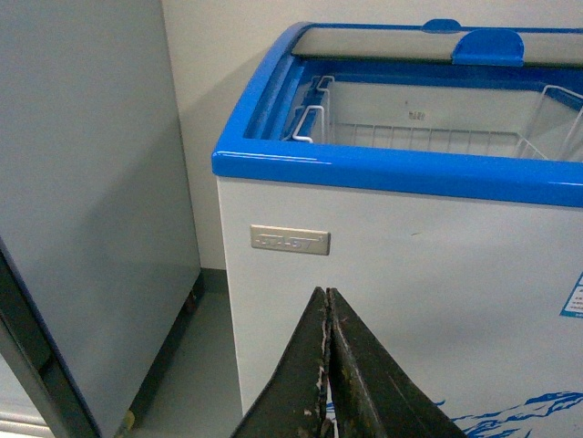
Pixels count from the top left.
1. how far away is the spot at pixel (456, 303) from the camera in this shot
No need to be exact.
325 millimeters
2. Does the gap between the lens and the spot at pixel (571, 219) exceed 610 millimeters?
nope
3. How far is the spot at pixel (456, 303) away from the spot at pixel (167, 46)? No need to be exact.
802 millimeters
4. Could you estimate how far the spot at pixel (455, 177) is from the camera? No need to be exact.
261 millimeters
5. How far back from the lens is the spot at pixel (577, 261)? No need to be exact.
285 millimeters
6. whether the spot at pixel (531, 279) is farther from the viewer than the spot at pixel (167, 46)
nope
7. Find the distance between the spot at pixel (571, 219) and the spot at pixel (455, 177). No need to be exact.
96 millimeters
